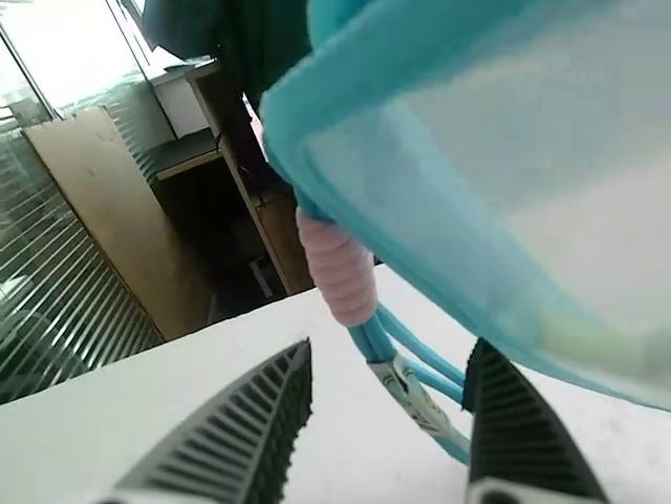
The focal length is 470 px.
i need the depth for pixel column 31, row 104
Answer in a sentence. Measured from the camera, pixel column 31, row 104 is 1210 mm away.
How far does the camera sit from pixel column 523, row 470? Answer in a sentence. The depth of pixel column 523, row 470 is 81 mm.
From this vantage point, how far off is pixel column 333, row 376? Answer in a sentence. In camera coordinates, pixel column 333, row 376 has a depth of 370 mm.
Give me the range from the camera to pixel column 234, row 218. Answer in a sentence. The distance from the camera to pixel column 234, row 218 is 2085 mm.
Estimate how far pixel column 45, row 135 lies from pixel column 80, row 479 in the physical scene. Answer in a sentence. The distance from pixel column 80, row 479 to pixel column 45, row 135 is 1065 mm.
